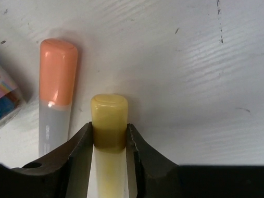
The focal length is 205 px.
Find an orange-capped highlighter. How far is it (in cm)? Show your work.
Location: (57, 89)
Edge pixels: (39, 97), (72, 98)
Size in pixels = sqrt((72 - 39)**2 + (98 - 97)**2) = 33 px
Actual size ~ 2.3 cm
Distance = focal length * actual size / size in pixels = 205 * 2.3 / 33 = 14.3 cm
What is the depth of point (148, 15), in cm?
11.6
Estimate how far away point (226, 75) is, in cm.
12.2
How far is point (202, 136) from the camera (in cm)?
14.5
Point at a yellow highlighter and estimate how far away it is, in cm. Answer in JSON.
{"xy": [109, 115], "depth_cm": 13.0}
